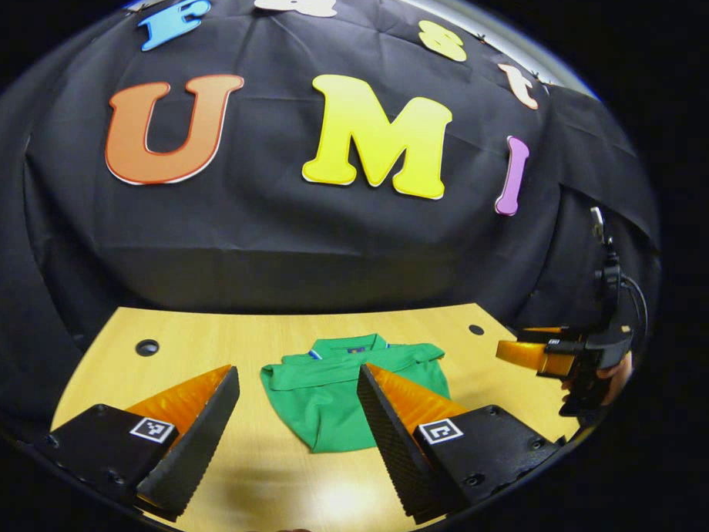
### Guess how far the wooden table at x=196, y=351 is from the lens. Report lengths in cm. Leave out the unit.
38.3

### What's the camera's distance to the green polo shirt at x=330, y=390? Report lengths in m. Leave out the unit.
0.381

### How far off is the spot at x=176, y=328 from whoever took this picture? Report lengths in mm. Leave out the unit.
424

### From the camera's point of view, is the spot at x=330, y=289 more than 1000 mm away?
No.

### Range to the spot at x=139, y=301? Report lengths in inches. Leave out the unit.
16.8

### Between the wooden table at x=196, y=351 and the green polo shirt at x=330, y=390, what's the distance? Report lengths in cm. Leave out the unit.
27.5

